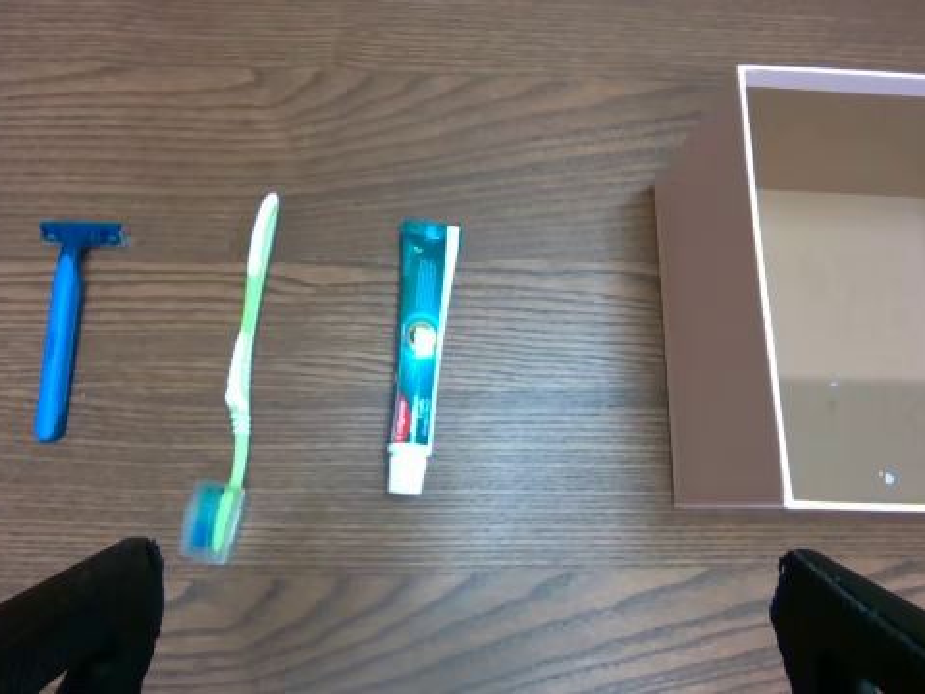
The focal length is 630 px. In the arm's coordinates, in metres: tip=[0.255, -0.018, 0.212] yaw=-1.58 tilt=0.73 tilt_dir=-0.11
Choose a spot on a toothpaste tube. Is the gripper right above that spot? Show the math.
Toothpaste tube: at (428, 238)
Going straight down, the gripper lands at: (431, 534)
Gap right in the image ≈ -0.005 m
Gap up in the image ≈ 0.153 m
Image right, in the arm's axes = (cos(yaw), sin(yaw)) = (cos(-1.58), sin(-1.58)) = (-0.009, -1.000)
Image up, in the arm's axes = (-sin(yaw), cos(yaw)) = (1.000, -0.009)
Move = gap right * image right + gap up * image up = -0.005 * (-0.009, -1.000) + 0.153 * (1.000, -0.009) = (0.153, 0.004) m
Target = tip + move = (0.255, -0.018) + (0.153, 0.004) = (0.408, -0.014) m
Length of the move = sqrt(0.153^2 + 0.004^2) = 0.153 m
Lined up (within 0.02 m)? 0.153 >= 0.02, so no
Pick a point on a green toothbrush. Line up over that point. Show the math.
Green toothbrush: at (214, 507)
Going straight down, the gripper lands at: (431, 534)
Gap right in the image ≈ -0.101 m
Gap up in the image ≈ 0.011 m
Image right, in the arm's axes = (cos(yaw), sin(yaw)) = (cos(-1.58), sin(-1.58)) = (-0.009, -1.000)
Image up, in the arm's axes = (-sin(yaw), cos(yaw)) = (1.000, -0.009)
Move = gap right * image right + gap up * image up = -0.101 * (-0.009, -1.000) + 0.011 * (1.000, -0.009) = (0.012, 0.101) m
Target = tip + move = (0.255, -0.018) + (0.012, 0.101) = (0.267, 0.083) m
Length of the move = sqrt(0.012^2 + 0.101^2) = 0.102 m
Lined up to begin with (within 0.02 m)? 0.102 >= 0.02, so no
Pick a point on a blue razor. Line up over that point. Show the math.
Blue razor: at (78, 234)
Going straight down, the gripper lands at: (431, 534)
Gap right in the image ≈ -0.186 m
Gap up in the image ≈ 0.147 m
Image right, in the arm's axes = (cos(yaw), sin(yaw)) = (cos(-1.58), sin(-1.58)) = (-0.009, -1.000)
Image up, in the arm's axes = (-sin(yaw), cos(yaw)) = (1.000, -0.009)
Move = gap right * image right + gap up * image up = -0.186 * (-0.009, -1.000) + 0.147 * (1.000, -0.009) = (0.149, 0.185) m
Target = tip + move = (0.255, -0.018) + (0.149, 0.185) = (0.404, 0.167) m
Length of the move = sqrt(0.149^2 + 0.185^2) = 0.238 m
Lined up to begin with (within 0.02 m)? 0.238 >= 0.02, so no
